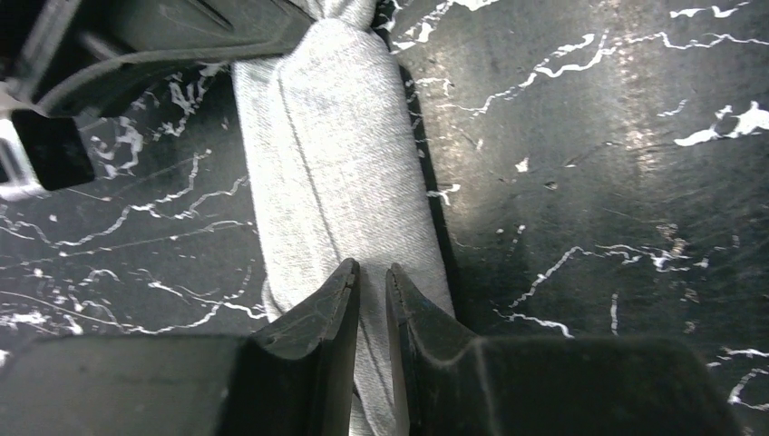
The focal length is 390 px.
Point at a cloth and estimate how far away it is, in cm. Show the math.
Position in the image: (332, 159)
Opposite edges: (261, 243), (427, 206)
Size in pixels = sqrt((427 - 261)^2 + (243 - 206)^2) = 170 px
Actual size ≈ 7.6 cm
Distance = focal length * actual size / size in pixels = 390 * 7.6 / 170 = 17.4 cm
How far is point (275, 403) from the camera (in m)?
0.048
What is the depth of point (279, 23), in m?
0.164
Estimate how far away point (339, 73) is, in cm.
15.8
